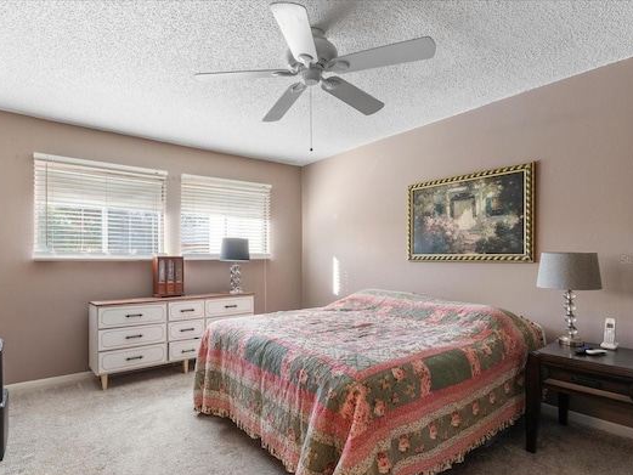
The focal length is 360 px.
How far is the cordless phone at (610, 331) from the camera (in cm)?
236.5
